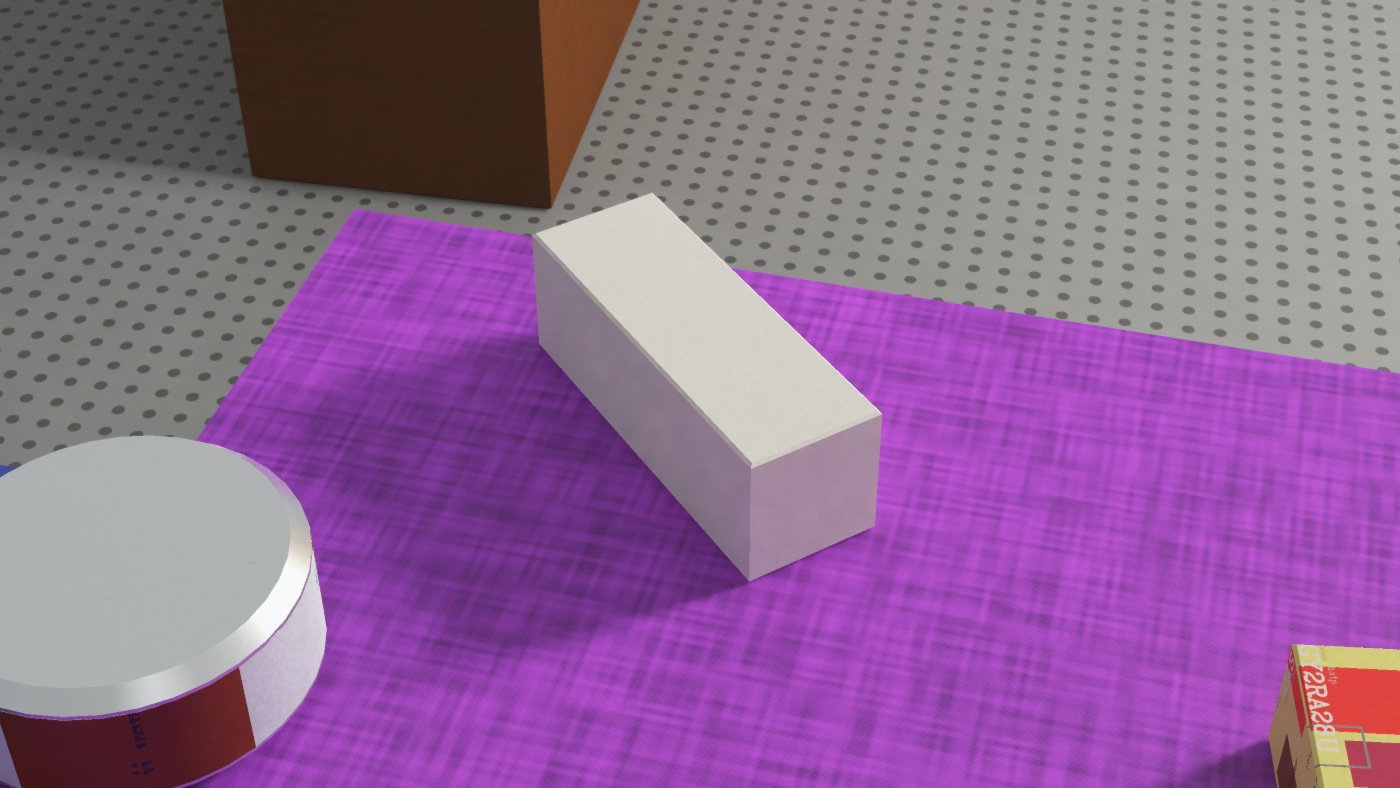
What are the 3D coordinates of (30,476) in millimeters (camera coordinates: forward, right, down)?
(470, -150, 18)

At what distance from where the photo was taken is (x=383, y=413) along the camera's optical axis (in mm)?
540

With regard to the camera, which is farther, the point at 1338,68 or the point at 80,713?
the point at 1338,68

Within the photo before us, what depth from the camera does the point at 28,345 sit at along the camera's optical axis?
63.88 inches

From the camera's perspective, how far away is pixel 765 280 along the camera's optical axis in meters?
0.583

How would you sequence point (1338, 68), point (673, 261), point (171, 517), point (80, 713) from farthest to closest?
point (1338, 68), point (673, 261), point (171, 517), point (80, 713)

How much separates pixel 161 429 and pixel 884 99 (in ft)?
2.354

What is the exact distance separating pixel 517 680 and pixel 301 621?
51mm

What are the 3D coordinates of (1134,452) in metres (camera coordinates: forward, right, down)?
(0.527, 0.109, 0.015)

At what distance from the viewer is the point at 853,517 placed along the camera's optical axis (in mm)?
500

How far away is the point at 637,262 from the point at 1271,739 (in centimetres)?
19.0

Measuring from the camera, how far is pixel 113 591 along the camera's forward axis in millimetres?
443

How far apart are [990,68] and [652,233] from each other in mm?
1440

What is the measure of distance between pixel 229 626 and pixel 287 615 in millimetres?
13

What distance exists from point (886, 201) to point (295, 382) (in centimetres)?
125.3

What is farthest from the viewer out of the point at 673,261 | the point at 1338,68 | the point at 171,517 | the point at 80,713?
the point at 1338,68

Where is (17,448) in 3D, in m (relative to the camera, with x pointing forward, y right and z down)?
(1.531, -0.497, 0.040)

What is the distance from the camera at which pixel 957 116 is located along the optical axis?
186.5cm

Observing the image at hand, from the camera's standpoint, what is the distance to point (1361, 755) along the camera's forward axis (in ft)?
1.356

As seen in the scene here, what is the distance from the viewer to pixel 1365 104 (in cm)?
187.6

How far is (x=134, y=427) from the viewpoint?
154.8 cm

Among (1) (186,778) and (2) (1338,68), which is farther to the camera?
(2) (1338,68)
